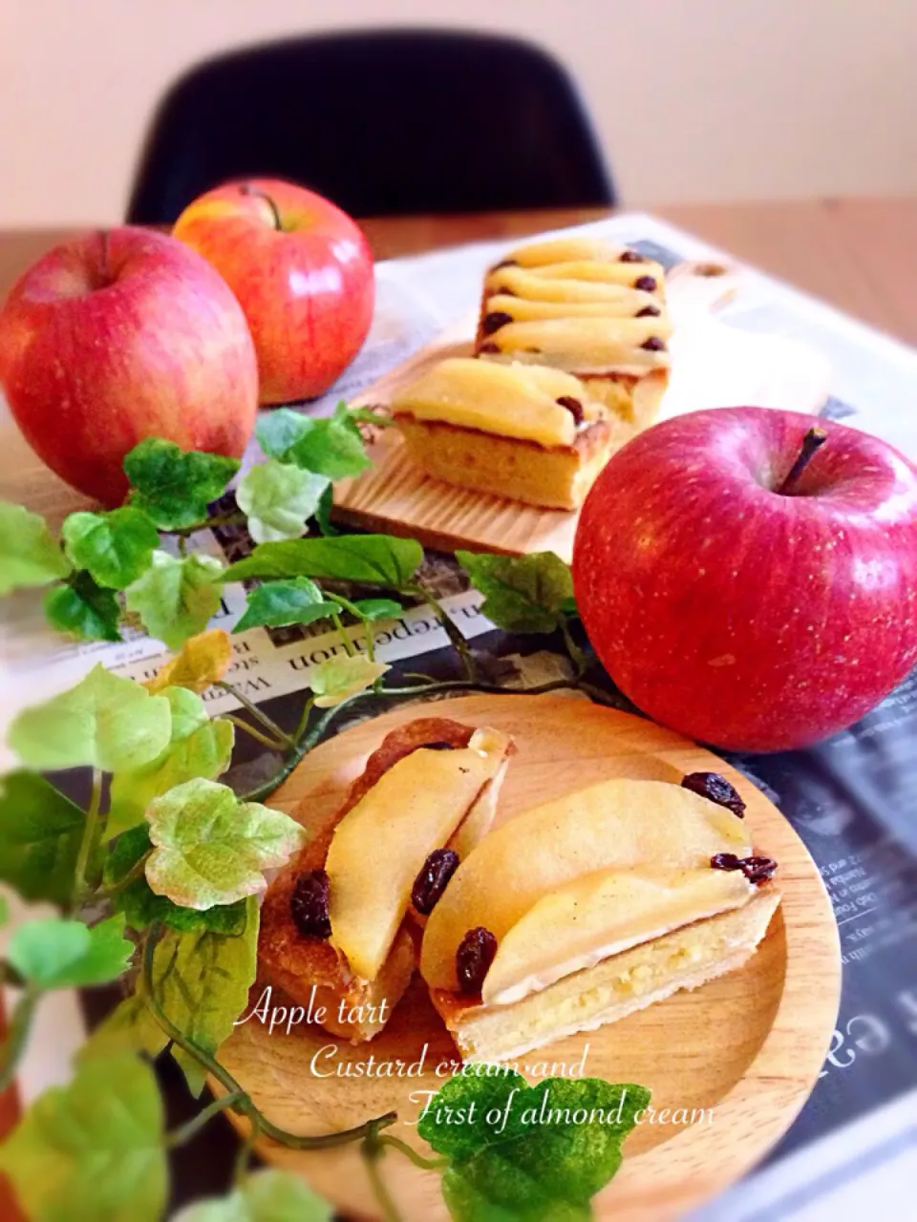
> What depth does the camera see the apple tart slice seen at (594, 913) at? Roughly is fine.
Roughly 14 inches
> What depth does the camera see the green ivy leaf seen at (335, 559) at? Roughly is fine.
Roughly 18 inches
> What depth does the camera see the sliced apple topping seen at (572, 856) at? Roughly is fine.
Roughly 15 inches
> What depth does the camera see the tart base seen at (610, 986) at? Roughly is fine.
Roughly 15 inches
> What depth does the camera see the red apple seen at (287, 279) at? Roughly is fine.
Roughly 23 inches
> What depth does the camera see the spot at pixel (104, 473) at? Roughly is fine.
Roughly 20 inches
